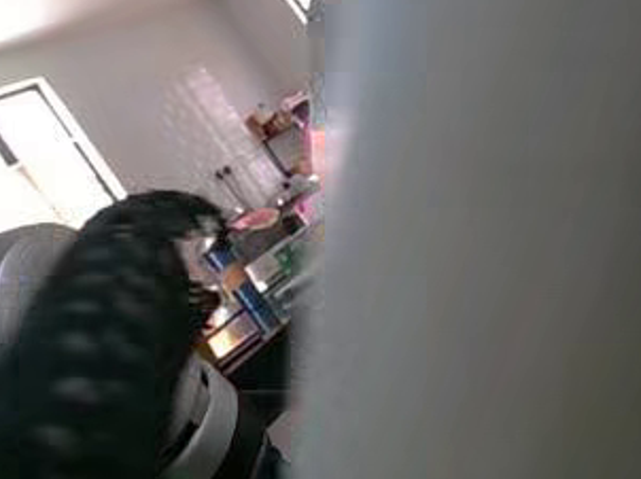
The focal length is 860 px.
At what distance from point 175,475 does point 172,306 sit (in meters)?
0.259

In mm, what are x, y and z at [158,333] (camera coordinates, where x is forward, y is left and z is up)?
(84, 16, -9)

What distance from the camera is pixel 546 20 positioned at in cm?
5.5

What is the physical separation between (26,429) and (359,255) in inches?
1.47

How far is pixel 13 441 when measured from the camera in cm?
7.7

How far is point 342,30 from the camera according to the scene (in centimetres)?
6.7

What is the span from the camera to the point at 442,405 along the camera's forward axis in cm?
5.8

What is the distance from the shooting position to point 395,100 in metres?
0.059

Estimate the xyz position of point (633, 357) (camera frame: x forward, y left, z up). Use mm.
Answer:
(53, -19, -7)

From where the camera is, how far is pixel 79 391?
8.0cm

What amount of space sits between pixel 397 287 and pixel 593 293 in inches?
0.50

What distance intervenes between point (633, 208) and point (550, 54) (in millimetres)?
11

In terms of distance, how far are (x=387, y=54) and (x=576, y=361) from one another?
2.4 centimetres

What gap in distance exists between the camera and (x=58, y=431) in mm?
78

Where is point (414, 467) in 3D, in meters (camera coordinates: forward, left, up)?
(0.060, -0.006, -0.015)

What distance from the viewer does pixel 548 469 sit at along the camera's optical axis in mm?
56

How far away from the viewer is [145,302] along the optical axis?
0.279 ft
